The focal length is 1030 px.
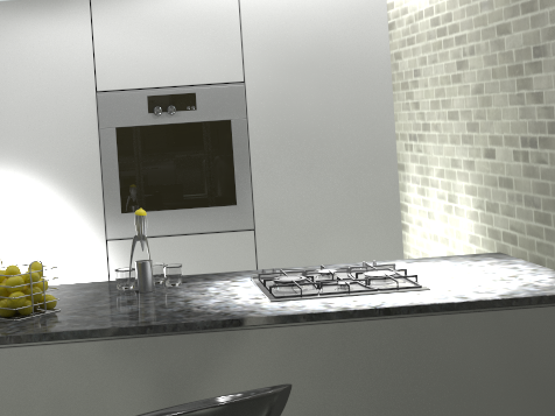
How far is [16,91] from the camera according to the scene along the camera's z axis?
4.70 metres

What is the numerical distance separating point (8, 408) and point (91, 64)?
2.20m

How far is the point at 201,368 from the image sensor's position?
3008mm

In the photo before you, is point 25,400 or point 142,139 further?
point 142,139

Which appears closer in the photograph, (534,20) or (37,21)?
(37,21)

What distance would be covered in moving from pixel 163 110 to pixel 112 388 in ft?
6.81

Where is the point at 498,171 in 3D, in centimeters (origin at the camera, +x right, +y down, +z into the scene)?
(141, -24, 685)

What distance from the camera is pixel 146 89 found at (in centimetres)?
496

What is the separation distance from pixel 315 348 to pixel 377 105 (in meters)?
2.14

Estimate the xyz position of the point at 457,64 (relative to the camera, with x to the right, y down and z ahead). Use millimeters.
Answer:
(1262, -1017, 7434)

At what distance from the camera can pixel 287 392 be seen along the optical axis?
2.48m

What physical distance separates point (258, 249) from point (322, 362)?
1.91m

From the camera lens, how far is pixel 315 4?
4882mm

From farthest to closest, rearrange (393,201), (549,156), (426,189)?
(426,189) > (549,156) > (393,201)

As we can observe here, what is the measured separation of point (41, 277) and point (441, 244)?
5326 mm

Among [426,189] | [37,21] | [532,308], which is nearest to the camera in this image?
[532,308]

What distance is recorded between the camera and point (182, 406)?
2.73 metres

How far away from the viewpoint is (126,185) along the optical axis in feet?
15.8

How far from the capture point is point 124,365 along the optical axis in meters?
2.98

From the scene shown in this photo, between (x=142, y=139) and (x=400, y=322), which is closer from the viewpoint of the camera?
(x=400, y=322)

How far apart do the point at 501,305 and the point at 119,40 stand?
2388mm

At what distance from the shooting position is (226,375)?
302 centimetres

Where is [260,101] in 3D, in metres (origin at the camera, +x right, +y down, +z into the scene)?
(-0.08, -0.50, 4.88)
